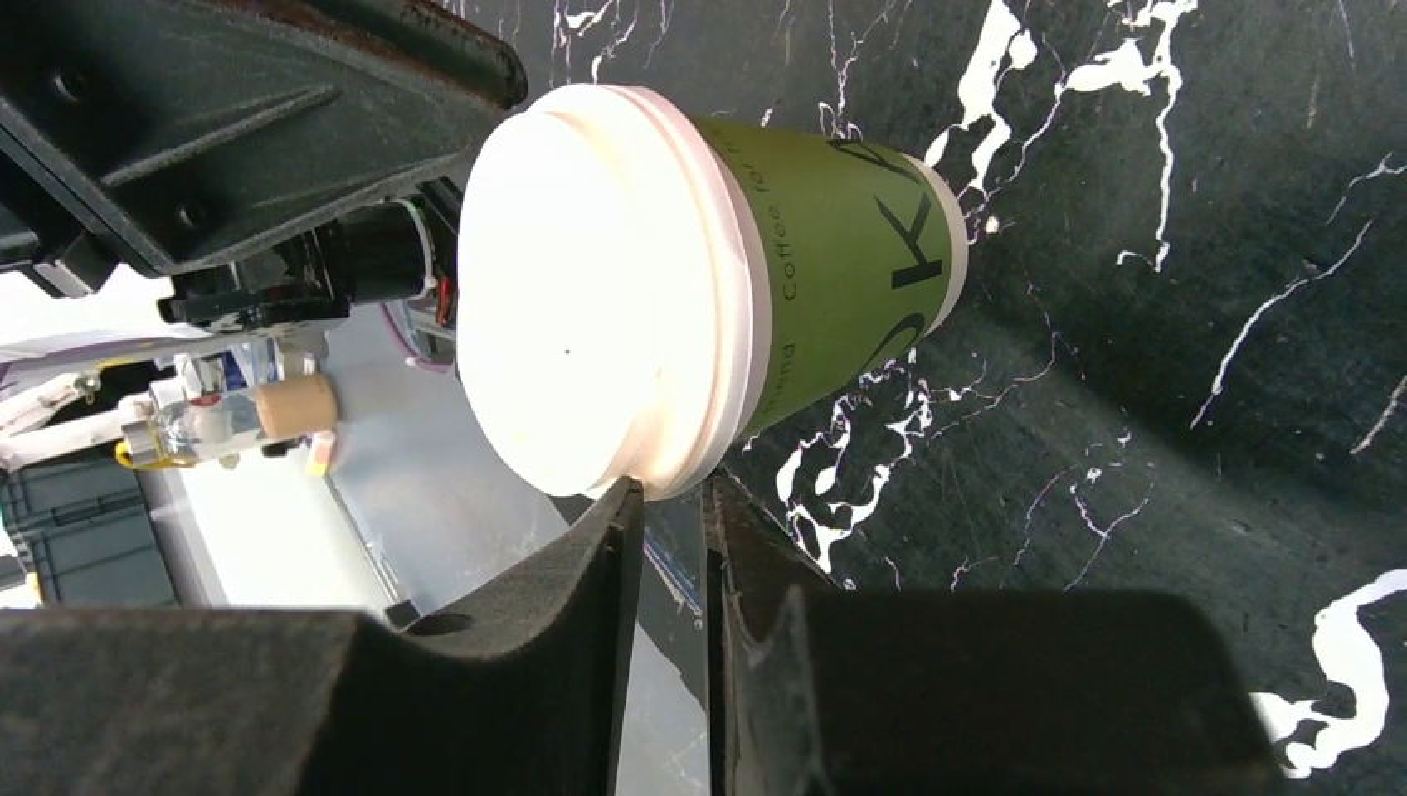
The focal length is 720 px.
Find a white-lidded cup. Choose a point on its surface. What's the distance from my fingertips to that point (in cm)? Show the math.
Where the fingertips would meet: pixel (666, 490), depth ~ 14.9 cm
White-lidded cup: pixel (710, 261), depth ~ 12.9 cm
Forward = object depth - fingertip depth = 12.9 - 14.9 = -2.0 cm
Right of the fingertips ~ 0.9 cm
Down from the fingertips ~ -4.3 cm
Distance = sqrt(forward**2 + right**2 + down**2) = sqrt((-2.0)**2 + 0.9**2 + (-4.3)**2) = 4.8 cm
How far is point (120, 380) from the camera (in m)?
1.251
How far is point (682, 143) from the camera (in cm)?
13.2
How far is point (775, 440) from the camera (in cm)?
28.3
